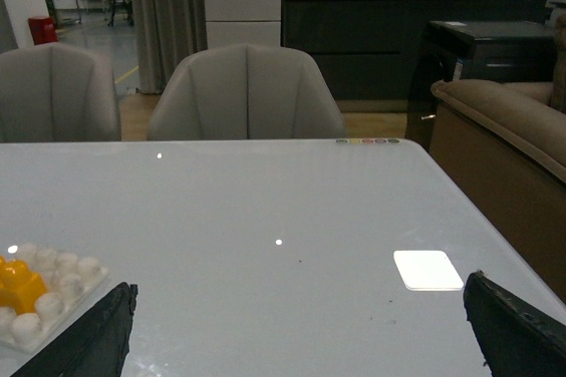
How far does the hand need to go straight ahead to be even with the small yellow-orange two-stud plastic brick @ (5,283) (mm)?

Approx. 222 mm.

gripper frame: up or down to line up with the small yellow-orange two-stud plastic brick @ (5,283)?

It's down.

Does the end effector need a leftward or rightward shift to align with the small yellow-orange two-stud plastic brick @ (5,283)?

From what I can see, left.

